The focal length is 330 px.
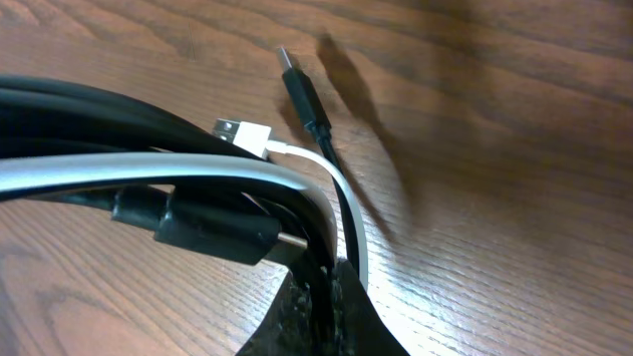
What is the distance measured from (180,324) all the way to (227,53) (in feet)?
0.55

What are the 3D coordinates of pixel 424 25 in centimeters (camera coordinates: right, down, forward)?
(4.7, -6.7, 14.2)

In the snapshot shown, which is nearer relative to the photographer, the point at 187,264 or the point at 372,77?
the point at 372,77

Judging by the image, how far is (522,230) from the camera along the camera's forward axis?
0.419ft

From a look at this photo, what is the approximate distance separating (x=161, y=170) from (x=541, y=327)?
14.5cm

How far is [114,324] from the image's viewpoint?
8.89 inches

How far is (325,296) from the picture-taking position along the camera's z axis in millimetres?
81

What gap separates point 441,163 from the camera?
0.458 feet

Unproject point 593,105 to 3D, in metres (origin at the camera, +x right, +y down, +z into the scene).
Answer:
(0.101, -0.026, 0.119)

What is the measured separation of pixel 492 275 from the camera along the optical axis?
132 millimetres

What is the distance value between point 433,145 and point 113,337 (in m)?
0.25

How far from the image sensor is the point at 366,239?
153 millimetres

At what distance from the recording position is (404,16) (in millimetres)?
145

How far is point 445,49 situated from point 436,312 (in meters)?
0.11

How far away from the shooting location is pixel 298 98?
158 millimetres

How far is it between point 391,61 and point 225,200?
4.32 inches

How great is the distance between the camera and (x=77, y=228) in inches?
9.53

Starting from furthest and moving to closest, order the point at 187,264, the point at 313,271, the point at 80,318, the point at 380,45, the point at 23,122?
the point at 80,318
the point at 187,264
the point at 380,45
the point at 313,271
the point at 23,122

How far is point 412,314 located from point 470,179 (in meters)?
0.07

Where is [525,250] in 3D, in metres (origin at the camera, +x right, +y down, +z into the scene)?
(0.082, 0.028, 0.127)

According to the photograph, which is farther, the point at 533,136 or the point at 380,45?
the point at 380,45

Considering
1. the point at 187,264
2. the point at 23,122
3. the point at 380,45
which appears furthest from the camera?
the point at 187,264

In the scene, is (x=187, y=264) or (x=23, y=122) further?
(x=187, y=264)
